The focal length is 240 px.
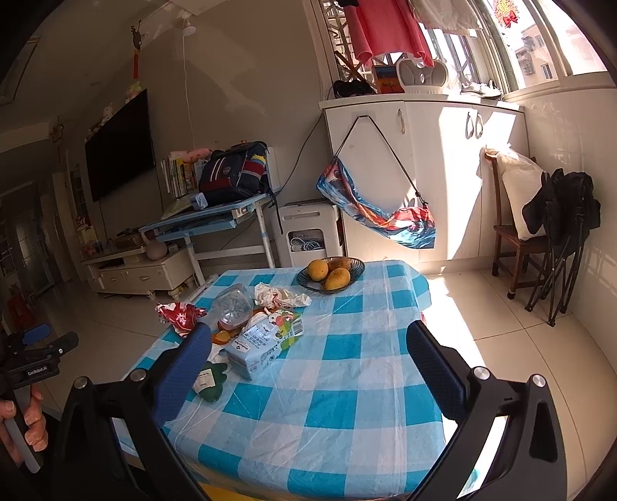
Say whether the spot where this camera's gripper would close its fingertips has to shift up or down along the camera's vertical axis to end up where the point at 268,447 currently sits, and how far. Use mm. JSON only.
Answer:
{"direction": "down", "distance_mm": 164}

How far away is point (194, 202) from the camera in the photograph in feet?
3.49

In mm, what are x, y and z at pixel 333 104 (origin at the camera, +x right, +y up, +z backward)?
(122, 782, -1005)

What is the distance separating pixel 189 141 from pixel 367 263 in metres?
1.61

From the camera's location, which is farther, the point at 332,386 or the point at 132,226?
the point at 132,226

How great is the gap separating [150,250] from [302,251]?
110.5 centimetres

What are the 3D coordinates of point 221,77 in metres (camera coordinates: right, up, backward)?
(-0.613, 1.280, -1.209)

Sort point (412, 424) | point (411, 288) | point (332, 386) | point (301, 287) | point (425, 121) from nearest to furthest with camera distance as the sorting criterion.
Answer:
point (412, 424) < point (332, 386) < point (411, 288) < point (301, 287) < point (425, 121)

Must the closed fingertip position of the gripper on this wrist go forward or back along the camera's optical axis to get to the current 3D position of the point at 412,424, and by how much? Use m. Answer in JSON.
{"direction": "forward", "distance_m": 0.058}

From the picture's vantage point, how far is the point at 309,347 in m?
0.35

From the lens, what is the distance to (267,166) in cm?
129.7

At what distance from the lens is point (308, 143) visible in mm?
1332

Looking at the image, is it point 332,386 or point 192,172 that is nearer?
point 332,386

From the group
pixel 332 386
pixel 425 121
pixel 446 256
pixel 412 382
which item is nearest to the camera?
pixel 412 382

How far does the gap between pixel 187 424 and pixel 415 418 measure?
27.5cm

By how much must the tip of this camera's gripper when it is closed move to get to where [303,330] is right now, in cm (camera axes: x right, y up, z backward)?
(-1.0, -8.0, -24.9)

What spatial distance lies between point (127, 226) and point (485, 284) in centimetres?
295.7

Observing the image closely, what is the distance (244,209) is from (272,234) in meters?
0.32

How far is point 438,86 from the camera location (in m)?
1.04

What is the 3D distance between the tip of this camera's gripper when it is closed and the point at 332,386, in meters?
0.19

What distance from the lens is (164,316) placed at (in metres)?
0.41

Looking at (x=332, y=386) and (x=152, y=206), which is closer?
(x=332, y=386)

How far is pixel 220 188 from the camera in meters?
1.05

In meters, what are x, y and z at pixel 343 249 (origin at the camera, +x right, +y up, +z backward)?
(0.193, 0.057, -1.345)

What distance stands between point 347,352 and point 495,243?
1.34 meters

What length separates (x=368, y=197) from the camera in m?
1.16

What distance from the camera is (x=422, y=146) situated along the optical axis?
1.00 meters
